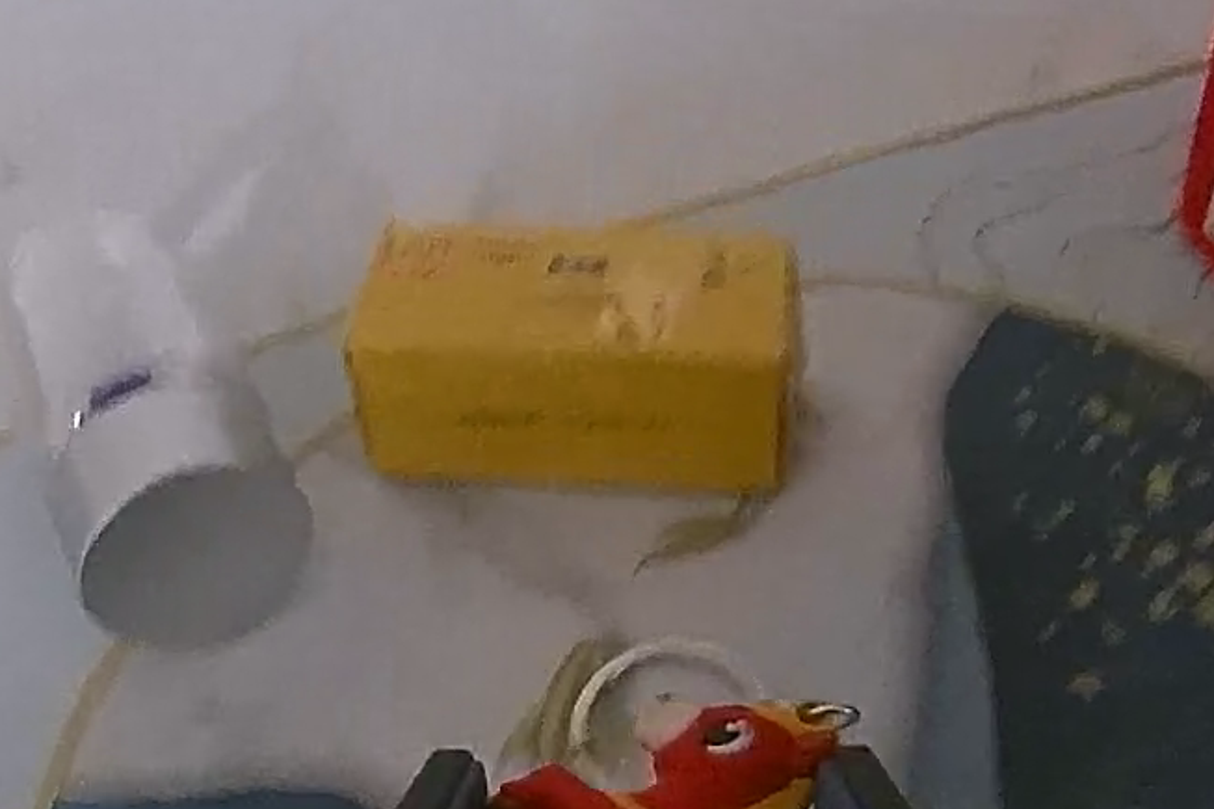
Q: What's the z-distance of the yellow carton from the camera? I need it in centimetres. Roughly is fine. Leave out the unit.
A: 21
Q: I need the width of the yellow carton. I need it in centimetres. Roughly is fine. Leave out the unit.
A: 4
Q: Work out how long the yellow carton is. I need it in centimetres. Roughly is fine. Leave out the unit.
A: 7
